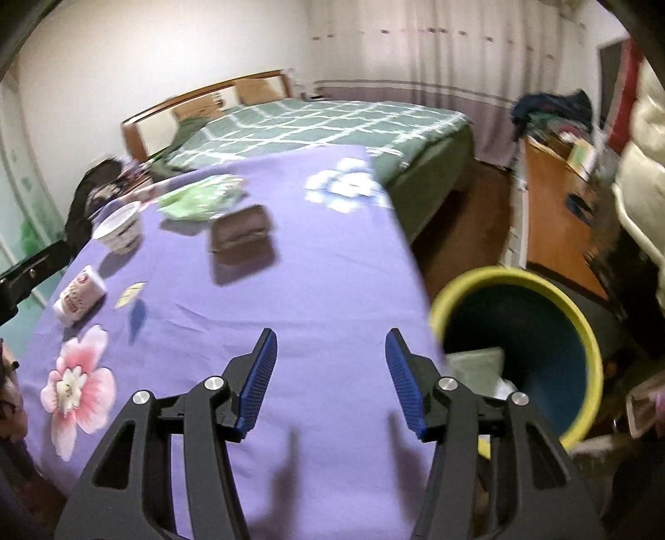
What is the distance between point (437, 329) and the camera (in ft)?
0.736

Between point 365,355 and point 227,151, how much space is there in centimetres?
138.0

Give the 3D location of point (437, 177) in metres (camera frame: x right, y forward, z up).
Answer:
(0.530, 1.118, 0.464)

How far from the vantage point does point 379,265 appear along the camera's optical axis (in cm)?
22.5

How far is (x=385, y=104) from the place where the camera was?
178.6cm

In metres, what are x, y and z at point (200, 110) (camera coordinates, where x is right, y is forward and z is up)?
(-1.142, 1.714, 1.431)

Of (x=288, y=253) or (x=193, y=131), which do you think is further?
(x=193, y=131)

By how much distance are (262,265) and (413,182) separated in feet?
2.743

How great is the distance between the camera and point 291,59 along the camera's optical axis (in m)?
2.287

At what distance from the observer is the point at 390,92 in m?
2.346

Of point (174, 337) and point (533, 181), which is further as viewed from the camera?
point (533, 181)

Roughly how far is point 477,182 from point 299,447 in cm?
249.6

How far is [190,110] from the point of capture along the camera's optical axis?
5.487ft

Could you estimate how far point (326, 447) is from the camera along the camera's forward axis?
12.4cm

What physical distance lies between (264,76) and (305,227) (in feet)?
9.582

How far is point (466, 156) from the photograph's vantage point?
5.104 feet

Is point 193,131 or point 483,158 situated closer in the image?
point 193,131
